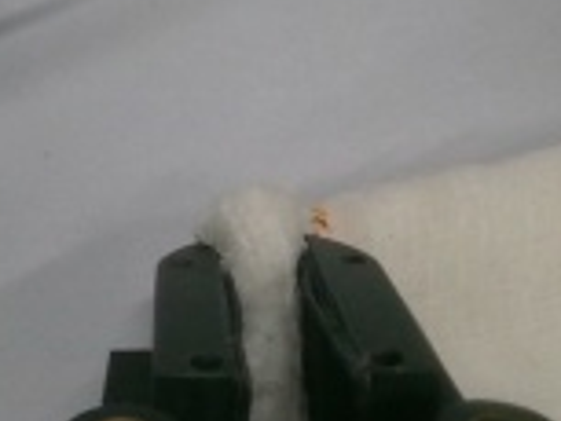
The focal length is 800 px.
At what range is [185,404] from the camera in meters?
0.07

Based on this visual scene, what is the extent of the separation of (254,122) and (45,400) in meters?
0.06

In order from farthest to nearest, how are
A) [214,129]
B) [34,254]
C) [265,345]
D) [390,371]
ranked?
[214,129] > [34,254] > [265,345] > [390,371]

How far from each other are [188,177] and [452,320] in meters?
0.05

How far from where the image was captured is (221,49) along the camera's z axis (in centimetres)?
14.7

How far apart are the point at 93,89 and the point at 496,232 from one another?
0.07 metres

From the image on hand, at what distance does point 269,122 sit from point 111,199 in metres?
0.03

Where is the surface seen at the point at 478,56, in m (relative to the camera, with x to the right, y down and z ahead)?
(0.038, -0.030, 0.165)

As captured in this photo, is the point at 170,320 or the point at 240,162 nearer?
the point at 170,320

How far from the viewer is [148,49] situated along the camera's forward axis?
14.2cm

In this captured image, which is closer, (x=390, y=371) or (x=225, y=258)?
(x=390, y=371)

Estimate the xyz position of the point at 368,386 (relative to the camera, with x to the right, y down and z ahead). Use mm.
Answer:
(8, 16, 73)

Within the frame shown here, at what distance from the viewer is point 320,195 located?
13.5 cm

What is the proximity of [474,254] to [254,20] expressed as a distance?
65 mm

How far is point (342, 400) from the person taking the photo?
0.255 feet

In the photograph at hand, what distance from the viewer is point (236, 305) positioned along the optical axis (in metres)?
0.10

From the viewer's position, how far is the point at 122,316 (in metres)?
0.11

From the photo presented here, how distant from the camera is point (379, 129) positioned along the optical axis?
148 mm

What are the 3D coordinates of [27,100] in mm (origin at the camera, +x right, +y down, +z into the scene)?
(-42, -18, 129)

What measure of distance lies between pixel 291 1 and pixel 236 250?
0.07 meters

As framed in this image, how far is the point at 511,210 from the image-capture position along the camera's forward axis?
0.401ft

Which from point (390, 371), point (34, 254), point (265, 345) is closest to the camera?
point (390, 371)

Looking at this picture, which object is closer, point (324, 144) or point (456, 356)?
point (456, 356)
